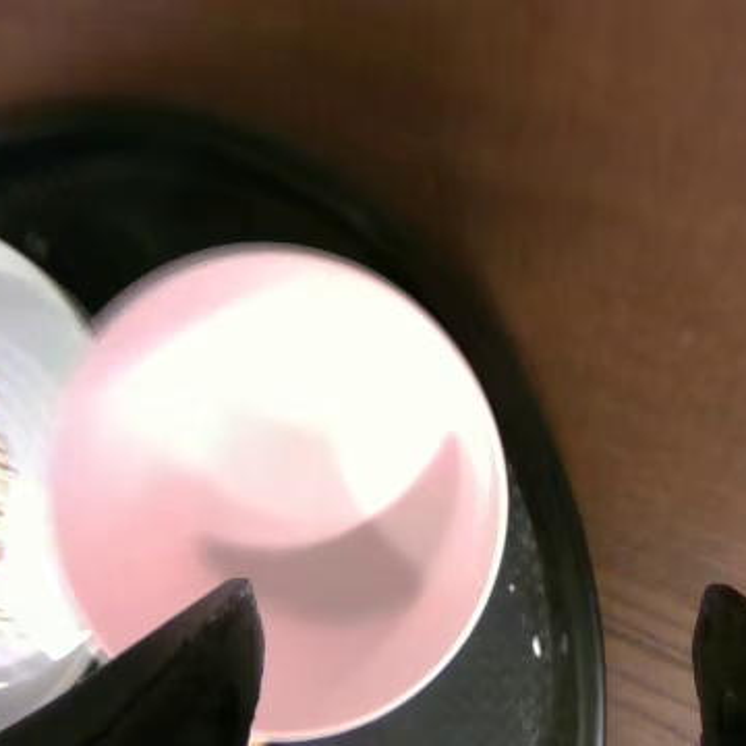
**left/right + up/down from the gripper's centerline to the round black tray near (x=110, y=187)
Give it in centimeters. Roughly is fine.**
left: 13 centimetres, up: 3 centimetres

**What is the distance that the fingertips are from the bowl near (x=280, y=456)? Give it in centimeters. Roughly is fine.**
13 centimetres

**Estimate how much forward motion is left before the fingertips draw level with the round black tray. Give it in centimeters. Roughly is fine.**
17 centimetres

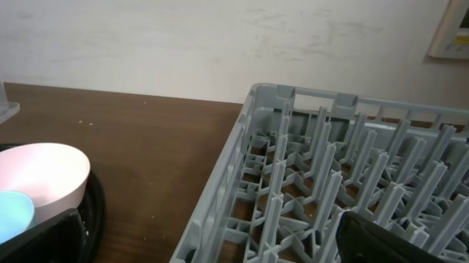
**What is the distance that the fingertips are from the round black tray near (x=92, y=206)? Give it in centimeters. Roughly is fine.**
25 centimetres

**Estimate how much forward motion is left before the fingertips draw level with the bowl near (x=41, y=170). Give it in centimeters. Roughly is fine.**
21 centimetres

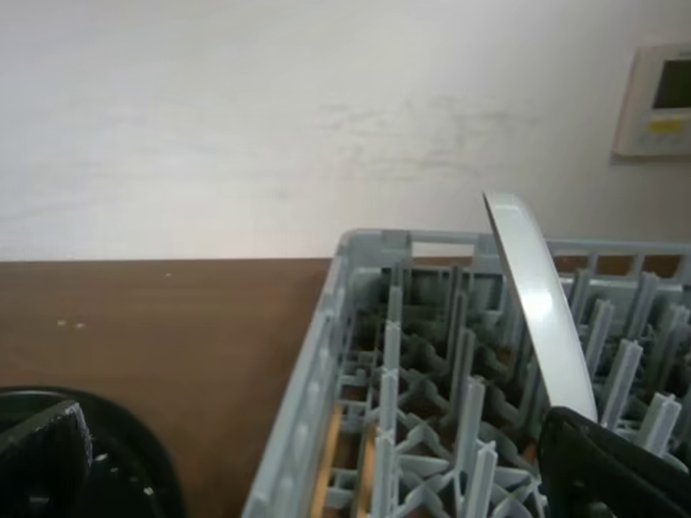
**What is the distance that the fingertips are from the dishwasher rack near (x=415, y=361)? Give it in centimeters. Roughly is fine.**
36 centimetres

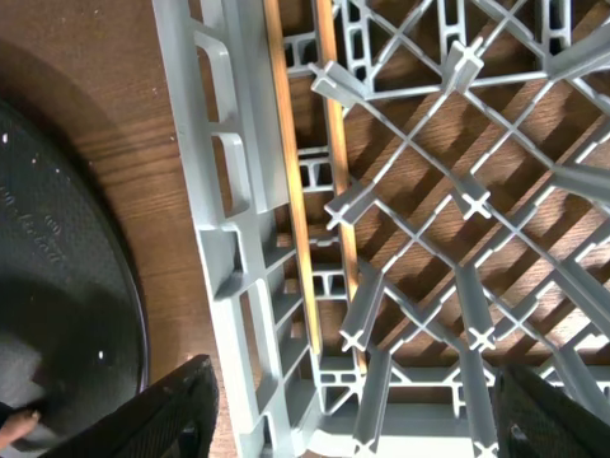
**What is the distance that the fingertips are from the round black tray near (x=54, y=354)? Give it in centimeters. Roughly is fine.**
33 centimetres

